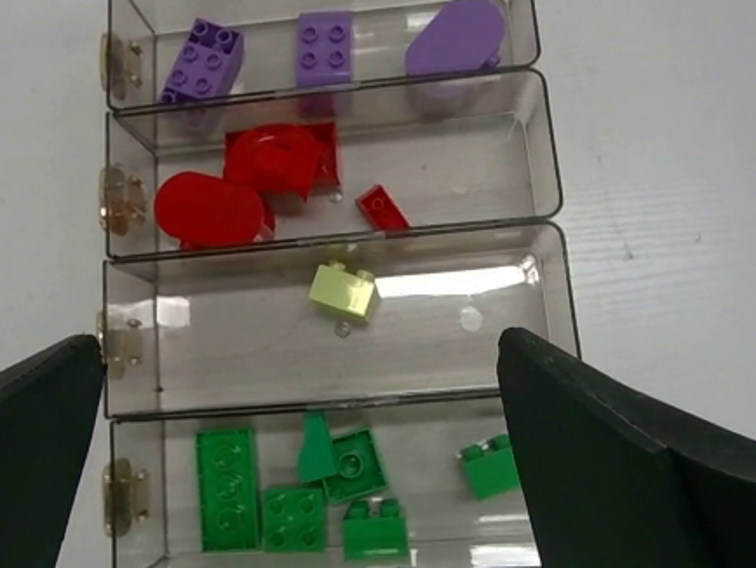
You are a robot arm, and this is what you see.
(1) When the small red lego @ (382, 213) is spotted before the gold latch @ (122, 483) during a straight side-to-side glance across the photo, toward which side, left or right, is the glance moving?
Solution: left
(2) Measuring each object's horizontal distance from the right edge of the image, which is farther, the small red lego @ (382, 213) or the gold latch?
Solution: the gold latch
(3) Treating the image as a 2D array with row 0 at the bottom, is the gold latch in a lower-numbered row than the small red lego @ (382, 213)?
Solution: yes
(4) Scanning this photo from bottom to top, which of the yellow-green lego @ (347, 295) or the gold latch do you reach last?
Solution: the yellow-green lego
